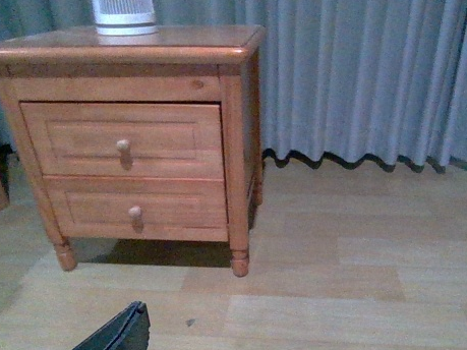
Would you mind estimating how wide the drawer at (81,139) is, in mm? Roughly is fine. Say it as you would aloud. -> One hundred forty-one millimetres
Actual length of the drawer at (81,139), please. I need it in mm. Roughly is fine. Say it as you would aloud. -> Three hundred sixty-eight millimetres
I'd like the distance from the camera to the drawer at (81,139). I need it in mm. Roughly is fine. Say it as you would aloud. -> Seven hundred seventy-eight millimetres
